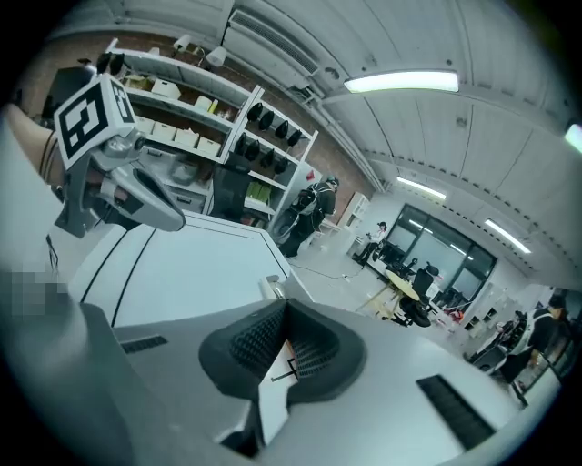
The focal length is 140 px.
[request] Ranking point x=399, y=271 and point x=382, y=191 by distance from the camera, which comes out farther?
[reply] point x=382, y=191
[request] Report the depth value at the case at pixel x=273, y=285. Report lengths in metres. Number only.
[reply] 0.36
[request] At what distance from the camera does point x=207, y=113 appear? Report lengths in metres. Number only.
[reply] 1.06
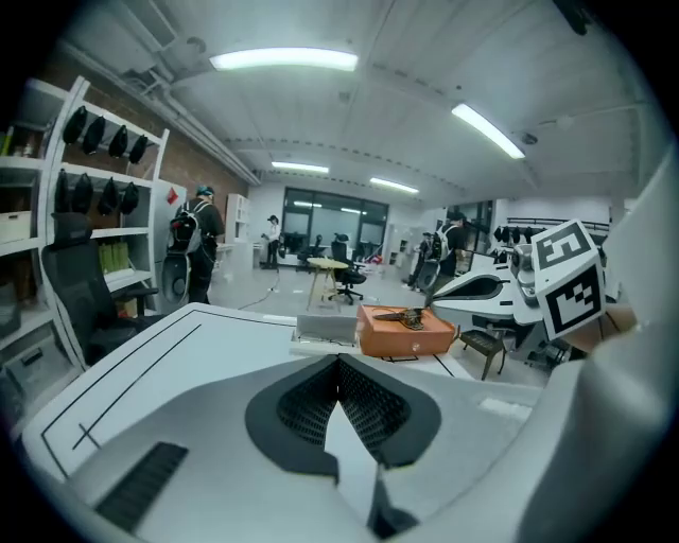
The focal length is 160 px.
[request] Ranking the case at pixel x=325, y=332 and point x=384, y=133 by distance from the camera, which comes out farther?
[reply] point x=384, y=133
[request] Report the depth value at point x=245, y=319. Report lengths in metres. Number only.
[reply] 0.42
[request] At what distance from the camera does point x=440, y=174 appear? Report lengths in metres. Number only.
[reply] 2.92
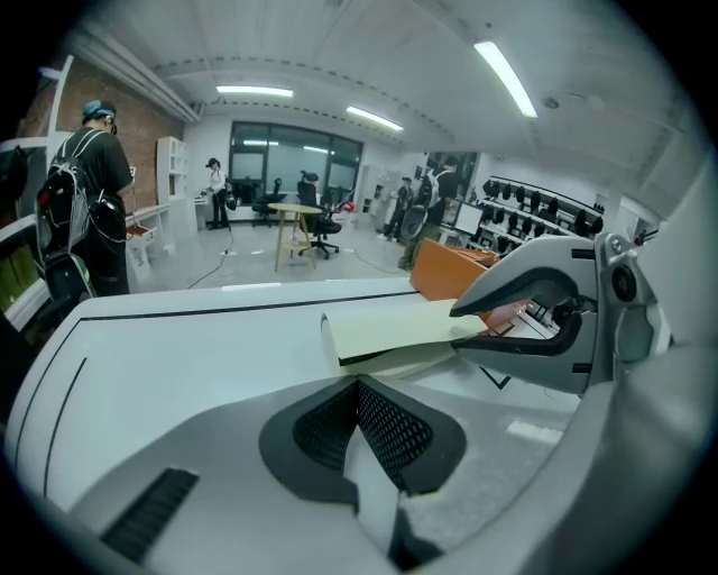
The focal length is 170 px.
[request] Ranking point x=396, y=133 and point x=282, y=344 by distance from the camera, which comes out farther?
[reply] point x=396, y=133
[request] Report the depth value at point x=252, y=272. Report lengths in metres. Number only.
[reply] 1.77
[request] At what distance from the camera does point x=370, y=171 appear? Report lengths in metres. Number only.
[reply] 3.95
